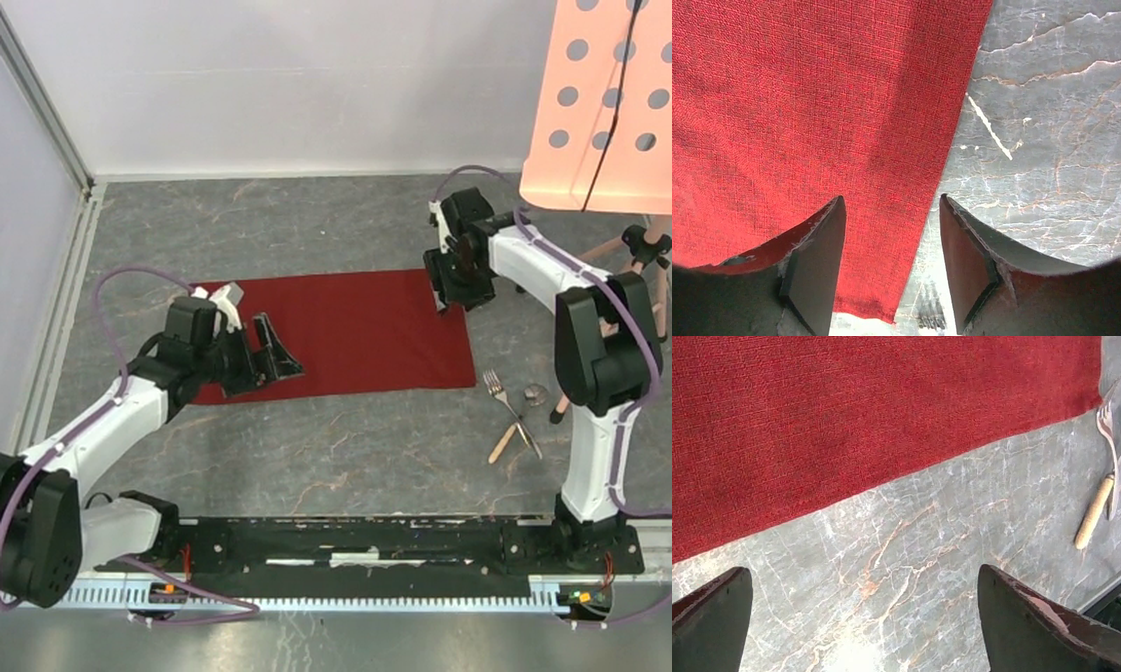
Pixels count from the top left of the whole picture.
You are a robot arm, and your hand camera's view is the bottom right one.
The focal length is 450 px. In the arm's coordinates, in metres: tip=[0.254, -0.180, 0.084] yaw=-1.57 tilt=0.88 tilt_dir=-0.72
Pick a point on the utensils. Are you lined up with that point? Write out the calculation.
Utensils: at (1112, 446)
Where the gripper would land if it went straight down: (762, 527)
Offset right in the picture: about 0.364 m
Offset up in the picture: about 0.013 m
Picture right, in the arm's axes = (cos(yaw), sin(yaw)) = (cos(-1.57), sin(-1.57)) = (0.001, -1.000)
Picture up, in the arm's axes = (-sin(yaw), cos(yaw)) = (1.000, 0.001)
Move = offset right * picture right + offset up * picture up = 0.364 * (0.001, -1.000) + 0.013 * (1.000, 0.001) = (0.013, -0.364) m
New position = tip + move = (0.254, -0.180) + (0.013, -0.364) = (0.267, -0.544) m
Length of the move = sqrt(0.013^2 + (-0.364)^2) = 0.364 m
Lined up (within 0.02 m)? 0.364 >= 0.02, so no
